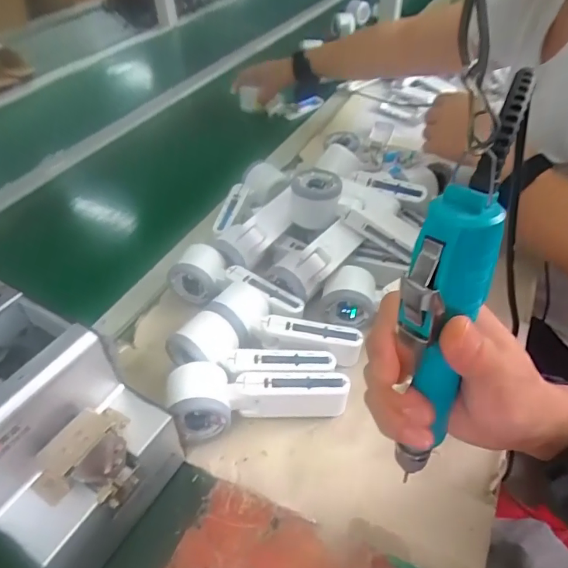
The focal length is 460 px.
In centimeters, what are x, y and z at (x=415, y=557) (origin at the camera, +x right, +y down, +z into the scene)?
(10.1, 21.1, 35.2)

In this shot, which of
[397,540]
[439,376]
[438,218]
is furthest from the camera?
[397,540]

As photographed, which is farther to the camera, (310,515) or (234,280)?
(234,280)

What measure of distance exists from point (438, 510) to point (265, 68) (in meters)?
0.736

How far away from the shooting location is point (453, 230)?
19.5 cm

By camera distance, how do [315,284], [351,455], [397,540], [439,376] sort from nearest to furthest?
[439,376], [397,540], [351,455], [315,284]

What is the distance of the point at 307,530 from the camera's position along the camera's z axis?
0.333 metres

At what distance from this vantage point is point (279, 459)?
40.8 centimetres

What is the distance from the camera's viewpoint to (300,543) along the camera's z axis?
0.326m

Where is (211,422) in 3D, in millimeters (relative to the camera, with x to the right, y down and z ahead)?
(-65, 124, 408)

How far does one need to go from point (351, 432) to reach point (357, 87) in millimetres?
750

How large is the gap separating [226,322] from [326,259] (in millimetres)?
127

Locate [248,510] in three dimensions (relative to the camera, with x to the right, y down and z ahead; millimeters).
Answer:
(-27, 169, 340)

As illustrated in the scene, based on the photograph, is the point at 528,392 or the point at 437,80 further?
the point at 437,80

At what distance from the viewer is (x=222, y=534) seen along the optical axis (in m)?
0.330

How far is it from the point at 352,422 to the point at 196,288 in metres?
0.234

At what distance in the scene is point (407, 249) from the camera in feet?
1.711

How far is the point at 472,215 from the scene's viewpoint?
195 mm

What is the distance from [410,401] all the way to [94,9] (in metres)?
1.751

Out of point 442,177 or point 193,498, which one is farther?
point 442,177

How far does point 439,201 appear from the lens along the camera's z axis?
0.205 meters

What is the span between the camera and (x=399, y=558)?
351 mm

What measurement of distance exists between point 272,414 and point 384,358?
8.49 inches
